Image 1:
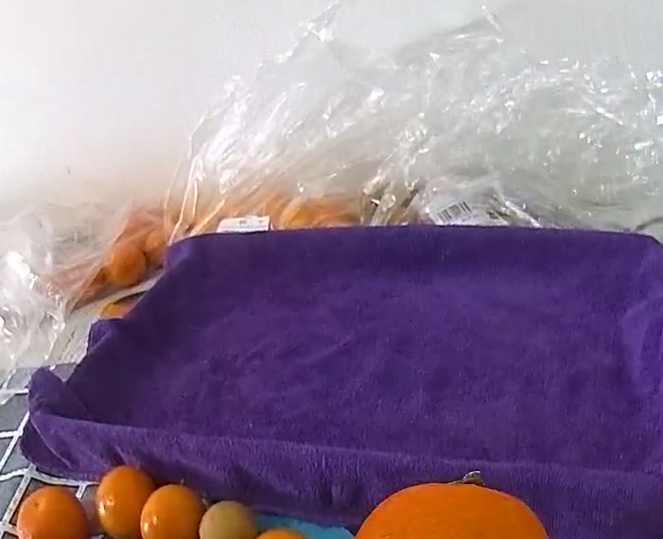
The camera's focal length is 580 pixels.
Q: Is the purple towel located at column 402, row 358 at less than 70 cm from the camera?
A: yes
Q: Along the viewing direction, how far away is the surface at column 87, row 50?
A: 54.2 cm
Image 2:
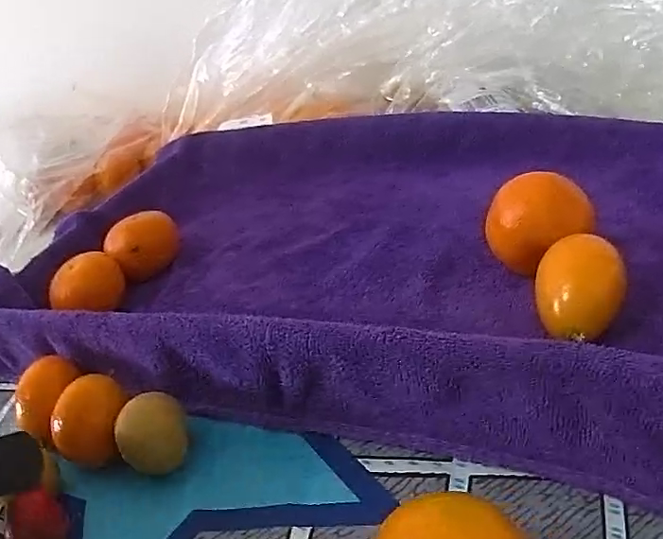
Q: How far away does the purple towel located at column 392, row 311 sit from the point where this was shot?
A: 22.2 cm
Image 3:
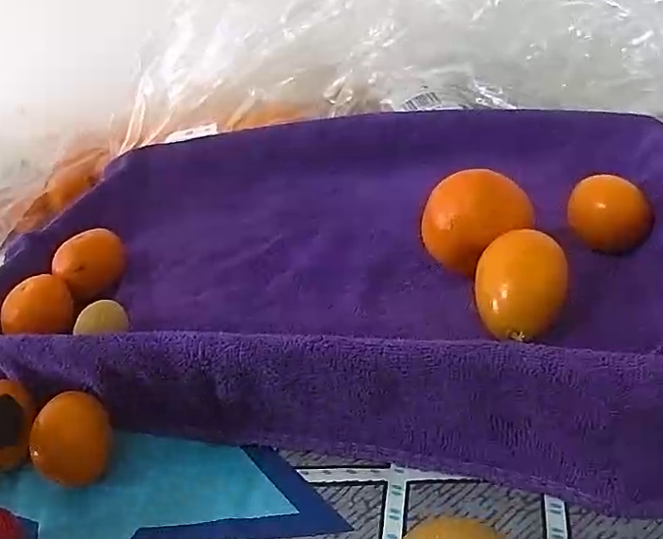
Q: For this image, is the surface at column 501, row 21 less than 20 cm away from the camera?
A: no
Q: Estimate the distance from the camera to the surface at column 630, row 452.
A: 12.0 cm
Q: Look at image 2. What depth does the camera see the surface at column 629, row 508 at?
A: 12.8 cm
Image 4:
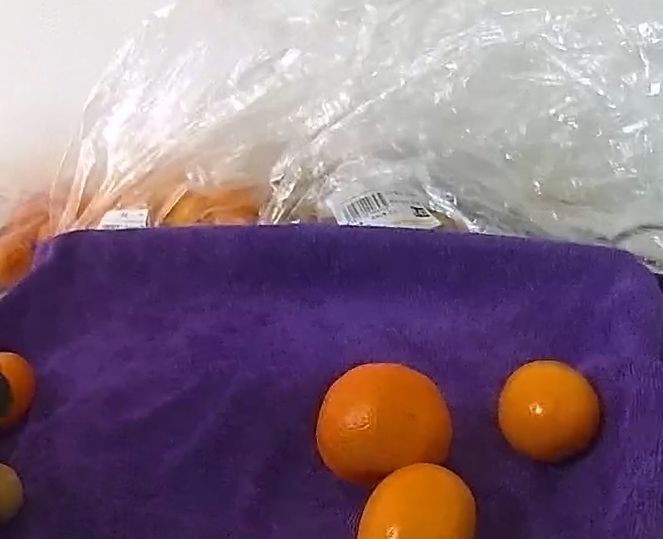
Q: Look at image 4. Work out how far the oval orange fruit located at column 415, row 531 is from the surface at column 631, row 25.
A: 26.1 cm
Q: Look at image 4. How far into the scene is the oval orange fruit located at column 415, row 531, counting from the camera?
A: 13.7 cm
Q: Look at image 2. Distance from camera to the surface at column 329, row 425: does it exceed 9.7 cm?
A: yes
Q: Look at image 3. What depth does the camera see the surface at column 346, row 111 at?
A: 36.9 cm
